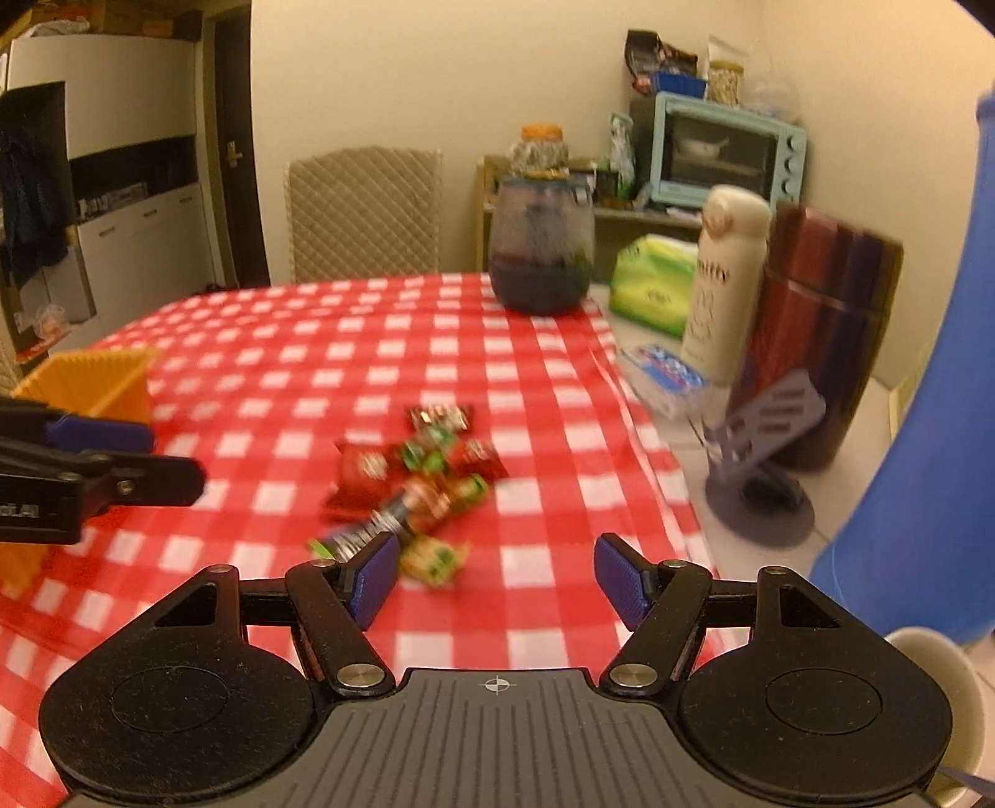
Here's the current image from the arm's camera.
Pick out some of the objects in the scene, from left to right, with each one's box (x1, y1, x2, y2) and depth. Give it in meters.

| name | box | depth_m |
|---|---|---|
| beige quilted chair | [285, 147, 442, 283] | 1.098 |
| wrapped candy | [321, 477, 451, 561] | 0.255 |
| wrapped candy | [322, 441, 407, 521] | 0.278 |
| blue plastic object | [347, 535, 400, 631] | 0.104 |
| wrapped candy | [400, 535, 469, 588] | 0.235 |
| wrapped candy | [407, 405, 474, 433] | 0.343 |
| wrapped candy | [447, 438, 509, 484] | 0.300 |
| glass jar | [489, 177, 595, 316] | 0.485 |
| glass jar | [509, 124, 568, 175] | 1.048 |
| green tissue pack | [609, 235, 698, 339] | 0.511 |
| light blue toaster oven | [631, 92, 807, 209] | 0.941 |
| blue plastic object | [650, 71, 707, 99] | 0.838 |
| white thermos bottle | [680, 185, 772, 385] | 0.347 |
| dark red thermos | [729, 203, 904, 470] | 0.248 |

